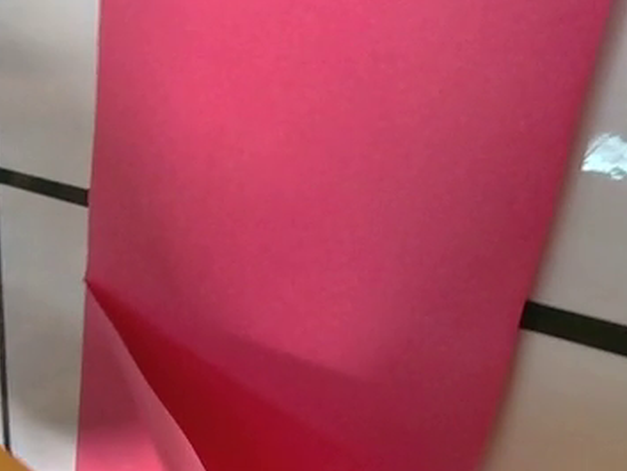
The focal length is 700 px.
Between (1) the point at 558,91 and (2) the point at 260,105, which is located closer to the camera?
(1) the point at 558,91

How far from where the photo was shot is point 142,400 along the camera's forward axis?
0.143 meters

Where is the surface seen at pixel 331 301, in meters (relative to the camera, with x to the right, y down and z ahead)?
(0.003, 0.010, 0.109)

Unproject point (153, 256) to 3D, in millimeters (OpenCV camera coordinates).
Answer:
(-31, 4, 136)

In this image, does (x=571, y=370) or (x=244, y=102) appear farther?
(x=244, y=102)

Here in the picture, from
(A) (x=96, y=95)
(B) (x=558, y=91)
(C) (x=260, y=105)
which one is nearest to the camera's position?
(B) (x=558, y=91)

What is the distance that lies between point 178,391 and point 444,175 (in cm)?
7.1

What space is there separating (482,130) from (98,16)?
0.083 m

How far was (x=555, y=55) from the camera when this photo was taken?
0.277ft

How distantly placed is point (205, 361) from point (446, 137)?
63mm

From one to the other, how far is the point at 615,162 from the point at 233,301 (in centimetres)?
6.8

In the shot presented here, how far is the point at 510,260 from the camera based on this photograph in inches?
3.57

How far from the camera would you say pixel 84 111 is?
0.475 ft

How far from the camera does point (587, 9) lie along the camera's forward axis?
81 mm

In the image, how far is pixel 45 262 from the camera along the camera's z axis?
0.161m

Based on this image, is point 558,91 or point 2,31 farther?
point 2,31

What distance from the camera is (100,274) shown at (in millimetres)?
148

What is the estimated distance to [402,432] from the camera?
0.103 metres

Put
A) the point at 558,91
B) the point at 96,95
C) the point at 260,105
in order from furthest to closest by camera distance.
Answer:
1. the point at 96,95
2. the point at 260,105
3. the point at 558,91

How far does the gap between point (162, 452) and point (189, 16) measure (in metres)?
0.084

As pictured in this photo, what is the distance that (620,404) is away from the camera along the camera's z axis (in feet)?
0.274

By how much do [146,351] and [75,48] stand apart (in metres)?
0.062

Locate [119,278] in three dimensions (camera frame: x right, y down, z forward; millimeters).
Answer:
(-39, 9, 143)
